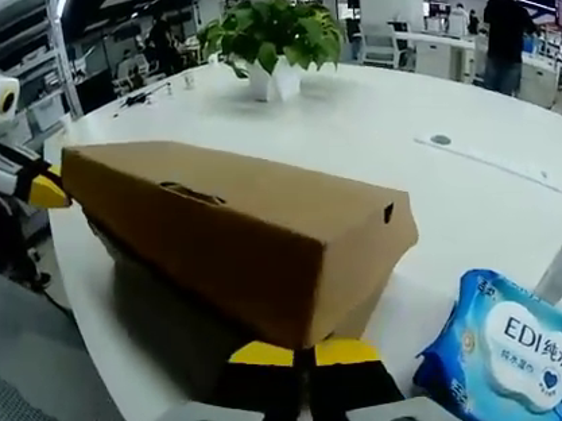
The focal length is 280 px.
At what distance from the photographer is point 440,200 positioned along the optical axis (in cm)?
32.8

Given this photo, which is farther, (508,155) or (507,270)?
(508,155)

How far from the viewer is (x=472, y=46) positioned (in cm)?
215.1

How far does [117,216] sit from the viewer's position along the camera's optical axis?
0.490 ft

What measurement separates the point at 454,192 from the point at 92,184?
1.340 ft

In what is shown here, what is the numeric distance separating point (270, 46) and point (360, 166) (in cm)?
36.5

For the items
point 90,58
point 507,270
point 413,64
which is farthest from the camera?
point 90,58

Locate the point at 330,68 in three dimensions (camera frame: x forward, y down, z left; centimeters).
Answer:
(105.7, -58.9, -19.8)

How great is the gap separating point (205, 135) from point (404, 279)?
0.52m

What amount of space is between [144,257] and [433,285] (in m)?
0.24

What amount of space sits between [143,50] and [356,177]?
21.477 feet

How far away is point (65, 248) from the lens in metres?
0.36

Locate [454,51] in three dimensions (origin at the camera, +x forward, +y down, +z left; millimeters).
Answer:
(2318, -1746, -1866)

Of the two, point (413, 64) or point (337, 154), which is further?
point (413, 64)

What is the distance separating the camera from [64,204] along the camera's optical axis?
0.729 ft

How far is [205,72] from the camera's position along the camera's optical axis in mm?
1440

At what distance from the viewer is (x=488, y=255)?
0.24 meters

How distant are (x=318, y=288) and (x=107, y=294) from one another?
302 mm

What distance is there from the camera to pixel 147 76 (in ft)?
16.17

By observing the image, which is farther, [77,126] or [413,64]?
[413,64]

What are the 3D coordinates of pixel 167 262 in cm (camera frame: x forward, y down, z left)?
(12.0, 2.3, 5.1)

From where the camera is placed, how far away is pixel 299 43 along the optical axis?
0.60 meters

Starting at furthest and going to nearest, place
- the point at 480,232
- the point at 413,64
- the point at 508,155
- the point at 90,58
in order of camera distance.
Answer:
the point at 90,58, the point at 413,64, the point at 508,155, the point at 480,232
